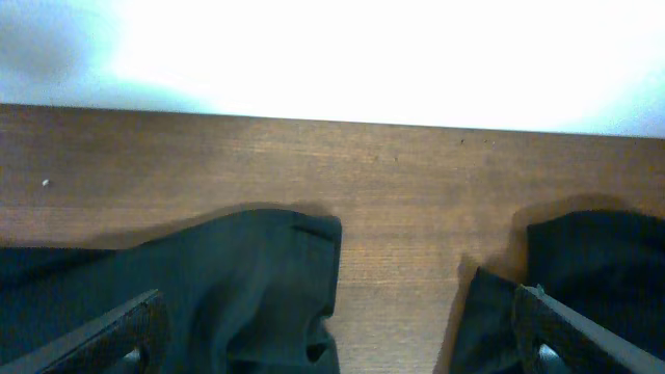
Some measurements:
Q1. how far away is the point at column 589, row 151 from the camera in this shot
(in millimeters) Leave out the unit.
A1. 341

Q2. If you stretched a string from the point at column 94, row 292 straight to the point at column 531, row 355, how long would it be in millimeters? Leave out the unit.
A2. 274

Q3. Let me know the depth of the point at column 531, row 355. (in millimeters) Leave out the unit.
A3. 85

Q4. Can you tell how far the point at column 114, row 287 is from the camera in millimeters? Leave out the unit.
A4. 245

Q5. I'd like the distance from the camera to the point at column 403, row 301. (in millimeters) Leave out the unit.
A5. 270

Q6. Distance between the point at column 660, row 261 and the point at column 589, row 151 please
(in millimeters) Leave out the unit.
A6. 124

